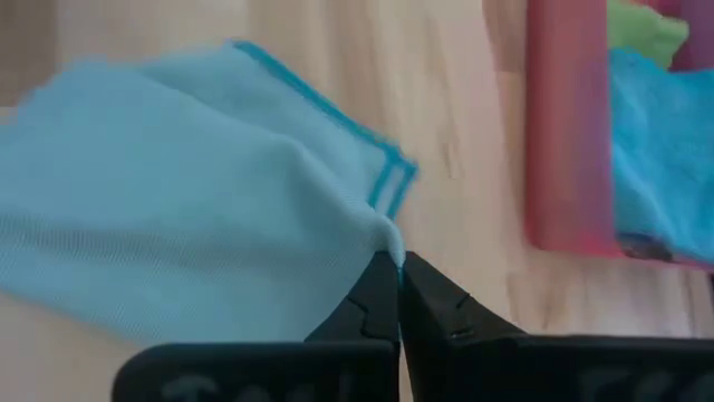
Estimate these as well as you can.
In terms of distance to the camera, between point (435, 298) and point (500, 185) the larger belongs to point (500, 185).
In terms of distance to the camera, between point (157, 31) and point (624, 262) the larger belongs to point (624, 262).
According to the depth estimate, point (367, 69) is 0.228 meters from the camera.
